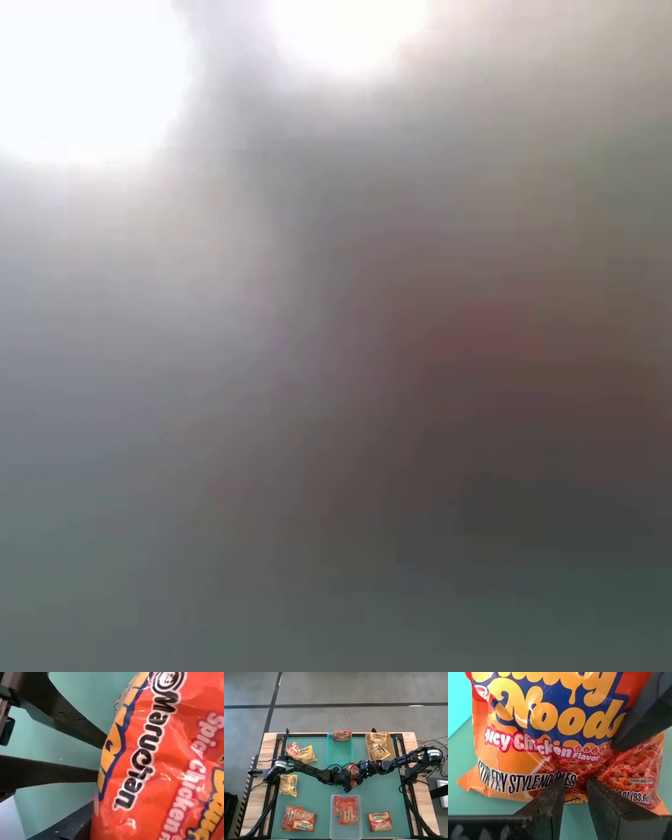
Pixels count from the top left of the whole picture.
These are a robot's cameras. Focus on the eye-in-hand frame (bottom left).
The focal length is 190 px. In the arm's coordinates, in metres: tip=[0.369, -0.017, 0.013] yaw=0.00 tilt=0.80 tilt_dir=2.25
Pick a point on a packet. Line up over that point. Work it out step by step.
Packet: at (175, 774)
Spot straight below the gripper: (158, 806)
Gap right in the image ≈ 0.030 m
Gap up in the image ≈ 0.006 m
Image right, in the arm's axes = (cos(yaw), sin(yaw)) = (cos(0.00), sin(0.00)) = (1.000, 0.000)
Image up, in the arm's axes = (-sin(yaw), cos(yaw)) = (0.000, 1.000)
Move = gap right · image right + gap up · image up = 0.030 · (1.000, 0.000) + 0.006 · (0.000, 1.000) = (0.030, 0.006) m
Target = tip + move = (0.369, -0.017) + (0.030, 0.006) = (0.399, -0.011) m
Length of the move = √(0.030² + 0.006²) = 0.031 m
Lined up already (within 0.02 m)? 0.031 ≥ 0.02, so no
